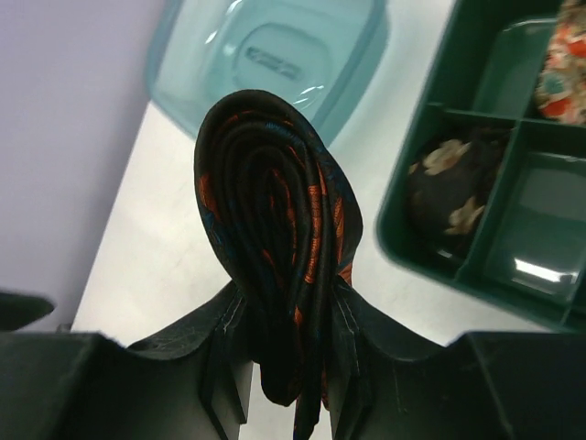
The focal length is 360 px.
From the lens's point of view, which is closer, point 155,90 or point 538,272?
point 538,272

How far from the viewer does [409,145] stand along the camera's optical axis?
25.7cm

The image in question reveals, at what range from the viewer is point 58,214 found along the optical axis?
66.8 cm

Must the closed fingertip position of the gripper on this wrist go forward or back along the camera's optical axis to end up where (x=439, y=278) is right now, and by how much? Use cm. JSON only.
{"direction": "forward", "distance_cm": 9.1}

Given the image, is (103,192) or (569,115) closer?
(569,115)

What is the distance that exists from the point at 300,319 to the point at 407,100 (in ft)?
1.01

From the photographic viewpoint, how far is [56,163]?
63.4cm

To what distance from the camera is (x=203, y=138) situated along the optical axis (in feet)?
0.35

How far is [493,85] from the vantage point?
0.979 feet

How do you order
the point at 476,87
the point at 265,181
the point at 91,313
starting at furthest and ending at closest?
the point at 91,313
the point at 476,87
the point at 265,181

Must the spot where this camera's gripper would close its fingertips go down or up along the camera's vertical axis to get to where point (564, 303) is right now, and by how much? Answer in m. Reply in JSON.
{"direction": "down", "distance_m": 0.041}

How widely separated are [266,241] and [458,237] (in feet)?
0.62

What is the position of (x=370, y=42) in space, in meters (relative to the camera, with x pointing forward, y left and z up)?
(0.325, -0.072, 0.159)

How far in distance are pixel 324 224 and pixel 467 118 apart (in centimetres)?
19.5

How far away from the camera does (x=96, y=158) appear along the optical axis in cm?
67.7

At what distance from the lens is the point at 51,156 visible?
0.62 metres

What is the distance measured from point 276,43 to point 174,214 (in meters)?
0.29

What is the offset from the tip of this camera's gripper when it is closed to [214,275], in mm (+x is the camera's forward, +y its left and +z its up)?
(334, 99, -57)

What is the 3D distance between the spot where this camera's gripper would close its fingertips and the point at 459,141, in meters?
0.18

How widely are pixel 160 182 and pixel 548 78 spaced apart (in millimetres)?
530

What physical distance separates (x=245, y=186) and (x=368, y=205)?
26.6cm

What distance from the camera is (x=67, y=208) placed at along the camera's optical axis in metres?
0.67

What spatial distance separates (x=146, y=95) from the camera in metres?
0.70

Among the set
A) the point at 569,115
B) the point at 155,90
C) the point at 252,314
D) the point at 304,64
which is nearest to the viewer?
the point at 252,314

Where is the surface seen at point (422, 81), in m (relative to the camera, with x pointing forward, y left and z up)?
(0.344, -0.126, 0.132)

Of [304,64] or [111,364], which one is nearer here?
[111,364]

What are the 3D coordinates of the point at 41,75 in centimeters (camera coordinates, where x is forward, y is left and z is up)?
(57.1, 40.0, 22.9)
